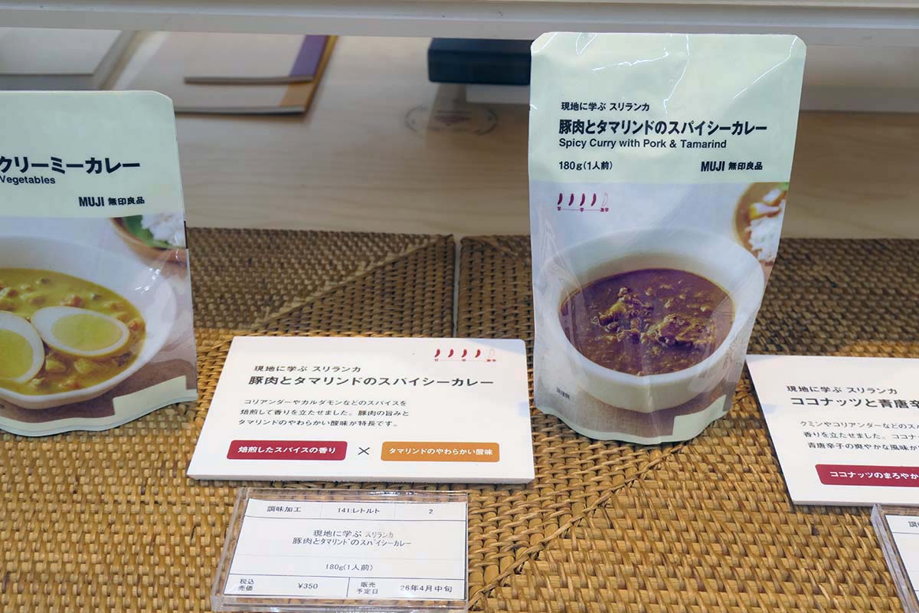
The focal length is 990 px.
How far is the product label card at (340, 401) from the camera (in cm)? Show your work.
Edges: (207, 412), (531, 416)
Actual size ≈ 15.8 cm
Apparent size = √((531 - 207)² + (416 - 412)²) = 324 px
Depth = focal length × actual size / apparent size = 990 × 15.8 / 324 = 48.3 cm
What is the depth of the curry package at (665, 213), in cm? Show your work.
Edges: (668, 33), (657, 444)
Actual size ≈ 18.1 cm
Apparent size = √((668 - 657)² + (444 - 33)²) = 411 px
Depth = focal length × actual size / apparent size = 990 × 18.1 / 411 = 43.6 cm
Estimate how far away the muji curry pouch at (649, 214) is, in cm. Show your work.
Edges: (667, 35), (667, 443)
Actual size ≈ 17.9 cm
Apparent size = 443 - 35 = 408 px
Depth = focal length × actual size / apparent size = 990 × 17.9 / 408 = 43.4 cm
